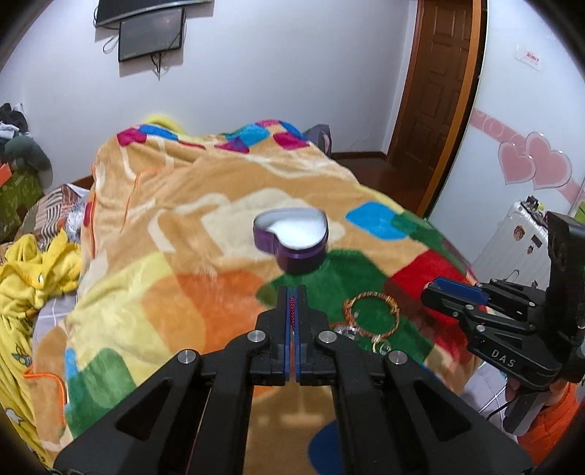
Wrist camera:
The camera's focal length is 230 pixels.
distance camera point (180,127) The camera is 120.1 centimeters from point (180,127).
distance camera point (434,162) The camera is 158.7 centimeters from point (434,162).
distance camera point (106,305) The camera is 16.8 centimeters from point (106,305).
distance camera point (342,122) The camera is 172.3 centimeters from point (342,122).
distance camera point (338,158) The camera is 198.3 centimeters from point (338,158).
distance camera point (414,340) The camera is 19.4 centimeters from point (414,340).
